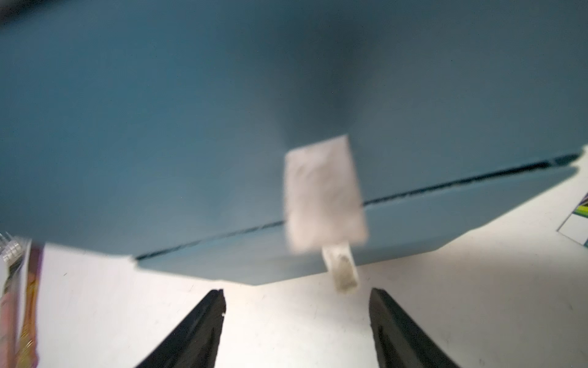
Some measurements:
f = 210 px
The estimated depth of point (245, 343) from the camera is 7.7 in.
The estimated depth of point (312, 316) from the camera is 7.7 in.
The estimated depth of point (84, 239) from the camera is 2.9 in.
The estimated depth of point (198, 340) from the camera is 2.8 in.
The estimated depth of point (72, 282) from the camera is 10.5 in.
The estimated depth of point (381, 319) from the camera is 3.3 in.
